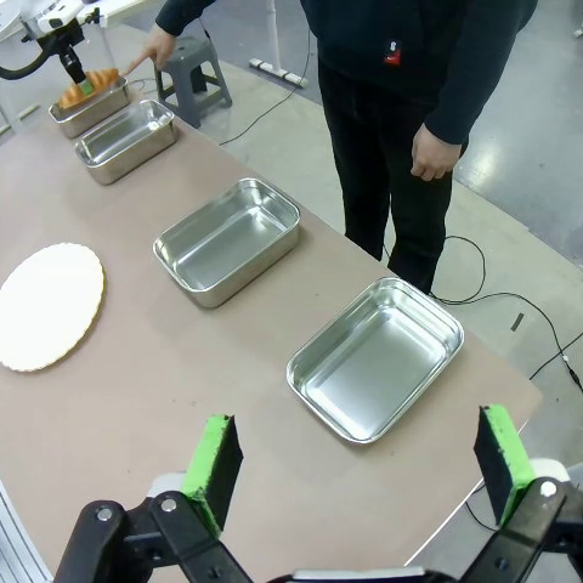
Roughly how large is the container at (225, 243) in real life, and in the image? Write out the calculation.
True span ≈ 18.9 cm
Opposite edges: (176, 279), (285, 198)
Span in the image = √((285 − 176)² + (279 − 198)²) = 136 px
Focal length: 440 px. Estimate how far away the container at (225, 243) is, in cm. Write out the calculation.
Distance from the camera = focal length × true span ÷ span in the image = 440 × 18.9 ÷ 136 = 61.1 cm
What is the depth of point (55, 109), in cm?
79.4
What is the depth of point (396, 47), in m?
0.643
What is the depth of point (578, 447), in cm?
126.0
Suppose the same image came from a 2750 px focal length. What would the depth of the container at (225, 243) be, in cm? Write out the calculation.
Distance from the camera = focal length × true span ÷ span in the image = 2750 × 18.9 ÷ 136 = 382.2 cm
